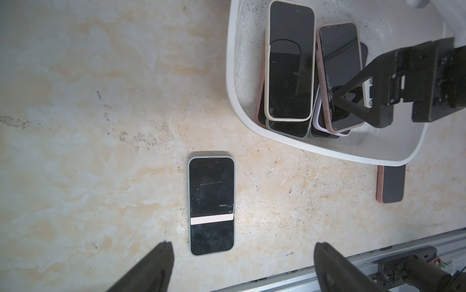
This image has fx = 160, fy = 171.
fingers-to-box located at x=231, y=75 vertical offset, tool frame (cm): 7.8 up
end effector approach distance the box located at x=231, y=75 (cm): 13.5
